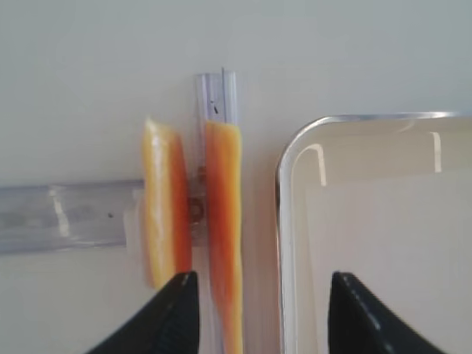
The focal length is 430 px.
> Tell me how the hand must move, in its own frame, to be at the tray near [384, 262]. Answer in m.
It's 0.068 m right, 0.055 m down and 0.107 m forward.
